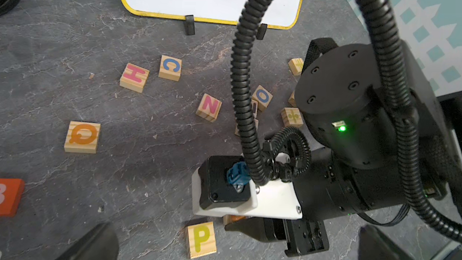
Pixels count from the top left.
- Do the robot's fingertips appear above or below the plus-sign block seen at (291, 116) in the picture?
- The robot's fingertips appear below the plus-sign block seen at (291, 116) in the picture.
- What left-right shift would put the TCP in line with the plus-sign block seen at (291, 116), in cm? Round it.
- Looks like 10 centimeters right.
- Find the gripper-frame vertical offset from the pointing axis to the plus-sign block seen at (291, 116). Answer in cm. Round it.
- You'd move 13 centimeters down.
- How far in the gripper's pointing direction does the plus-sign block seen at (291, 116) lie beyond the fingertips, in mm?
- Roughly 301 millimeters ahead of the tips.
